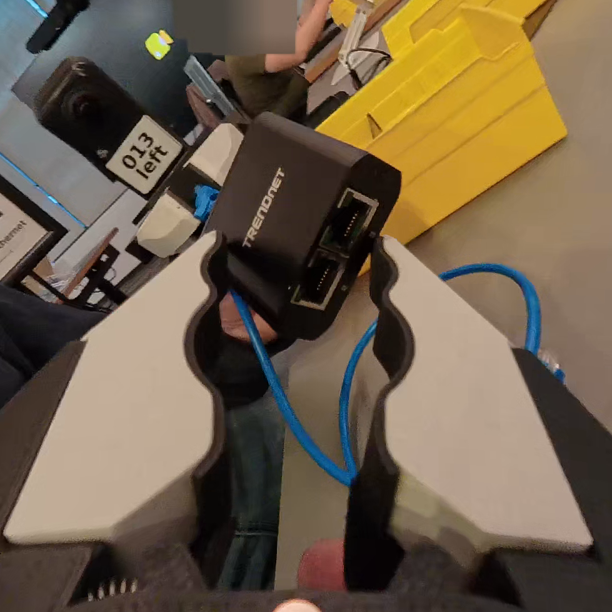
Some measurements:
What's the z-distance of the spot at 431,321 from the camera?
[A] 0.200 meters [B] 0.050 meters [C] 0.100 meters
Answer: [C] 0.100 meters
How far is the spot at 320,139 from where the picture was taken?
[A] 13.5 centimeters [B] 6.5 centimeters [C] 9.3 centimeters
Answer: [A] 13.5 centimeters
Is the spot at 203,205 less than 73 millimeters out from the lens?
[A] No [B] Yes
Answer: [A] No
